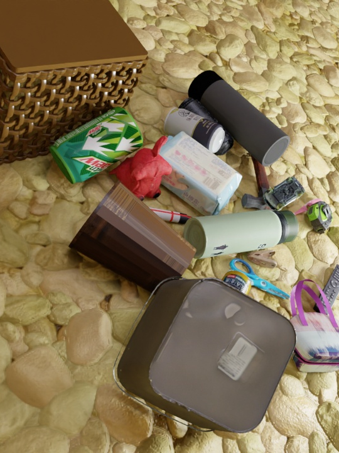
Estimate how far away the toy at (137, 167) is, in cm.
104.2
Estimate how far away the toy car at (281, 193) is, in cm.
120.0
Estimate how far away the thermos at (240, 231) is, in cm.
109.8
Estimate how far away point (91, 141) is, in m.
0.969
